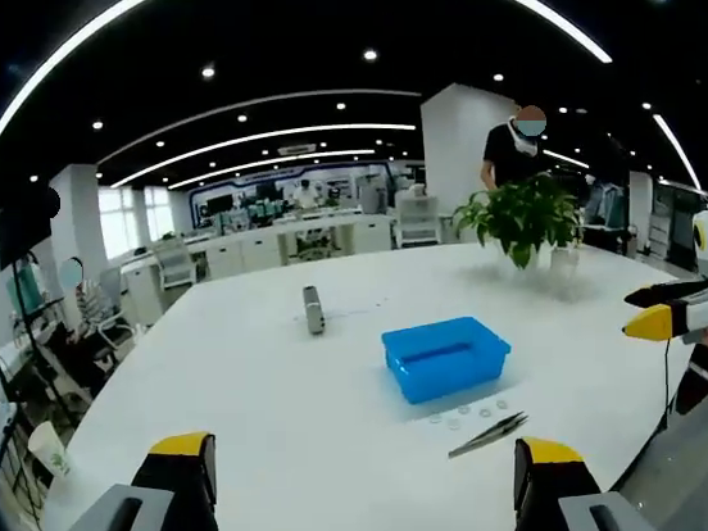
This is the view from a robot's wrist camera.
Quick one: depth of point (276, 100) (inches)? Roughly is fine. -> Its depth is about 132 inches.
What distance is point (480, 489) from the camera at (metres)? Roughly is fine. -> I'd estimate 0.18 metres.
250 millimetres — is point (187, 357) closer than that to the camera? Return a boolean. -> False
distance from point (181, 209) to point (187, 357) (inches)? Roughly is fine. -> Just about 250 inches.
